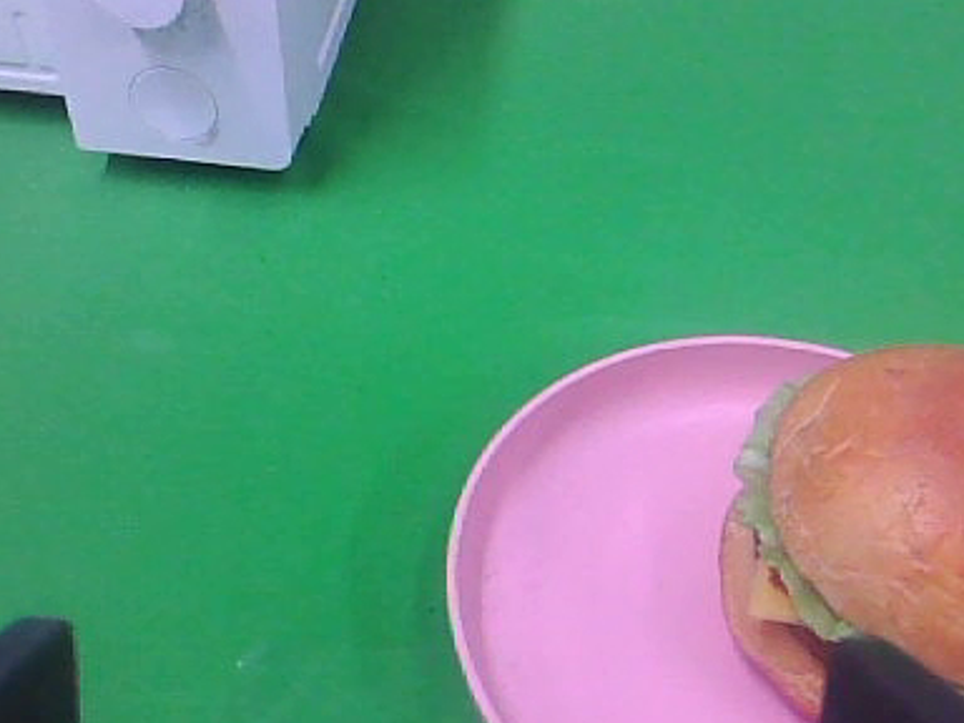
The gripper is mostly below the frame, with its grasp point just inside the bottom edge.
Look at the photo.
(1) sideways move needed to align with the round pink plate at column 601, row 664?
Solution: 4.7 centimetres to the right
(2) How far forward until the jaws are level with the round pink plate at column 601, row 664?
Solution: about 22.9 centimetres
